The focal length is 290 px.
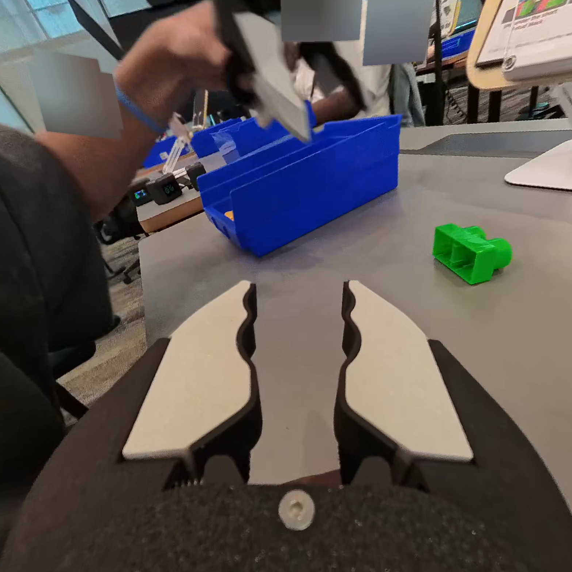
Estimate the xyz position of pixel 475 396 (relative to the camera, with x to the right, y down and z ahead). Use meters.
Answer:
(0.048, 0.028, 0.070)

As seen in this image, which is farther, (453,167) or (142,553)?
(453,167)

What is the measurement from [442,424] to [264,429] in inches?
6.42

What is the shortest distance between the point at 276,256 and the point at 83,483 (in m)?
0.378

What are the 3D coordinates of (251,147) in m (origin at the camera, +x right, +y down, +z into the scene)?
(-0.100, -0.424, 0.955)

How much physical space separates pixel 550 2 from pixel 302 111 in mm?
284

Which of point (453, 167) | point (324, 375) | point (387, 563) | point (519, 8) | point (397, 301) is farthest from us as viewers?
point (453, 167)

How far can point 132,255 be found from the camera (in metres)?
3.181

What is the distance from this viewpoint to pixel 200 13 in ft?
0.893

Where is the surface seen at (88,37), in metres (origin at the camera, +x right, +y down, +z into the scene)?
(-2.414, -3.042, 4.025)

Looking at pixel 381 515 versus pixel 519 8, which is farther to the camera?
pixel 519 8

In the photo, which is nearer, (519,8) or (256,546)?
(256,546)

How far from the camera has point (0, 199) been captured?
0.283 m

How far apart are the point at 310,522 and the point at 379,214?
0.434 metres

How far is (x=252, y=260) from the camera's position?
439 millimetres

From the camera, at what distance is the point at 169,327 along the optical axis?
0.357 metres

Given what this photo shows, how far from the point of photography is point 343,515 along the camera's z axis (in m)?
0.045

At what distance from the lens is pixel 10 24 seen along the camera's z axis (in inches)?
148.40

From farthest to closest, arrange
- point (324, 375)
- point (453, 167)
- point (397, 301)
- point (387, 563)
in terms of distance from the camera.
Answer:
point (453, 167), point (397, 301), point (324, 375), point (387, 563)

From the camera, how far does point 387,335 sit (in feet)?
0.299

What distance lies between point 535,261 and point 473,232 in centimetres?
5.7

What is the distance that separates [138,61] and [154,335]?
27.6 centimetres

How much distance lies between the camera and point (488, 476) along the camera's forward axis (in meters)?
0.053
